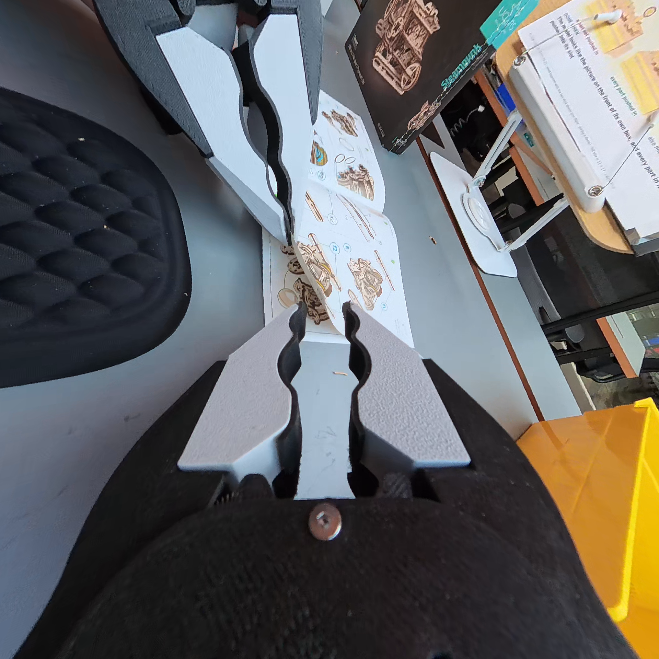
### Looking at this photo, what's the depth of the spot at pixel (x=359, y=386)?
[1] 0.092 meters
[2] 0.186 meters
[1]

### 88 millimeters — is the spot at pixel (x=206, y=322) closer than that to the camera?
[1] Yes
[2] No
[2]

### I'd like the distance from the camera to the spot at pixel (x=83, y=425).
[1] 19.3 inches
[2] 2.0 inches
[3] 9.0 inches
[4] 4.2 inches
[4]

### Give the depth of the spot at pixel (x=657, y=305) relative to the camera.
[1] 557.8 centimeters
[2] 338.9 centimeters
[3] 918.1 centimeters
[2]

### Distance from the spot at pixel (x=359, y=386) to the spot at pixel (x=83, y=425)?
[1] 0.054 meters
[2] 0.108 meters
[2]

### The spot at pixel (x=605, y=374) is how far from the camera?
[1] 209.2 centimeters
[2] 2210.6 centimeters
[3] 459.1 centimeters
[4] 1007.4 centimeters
[1]

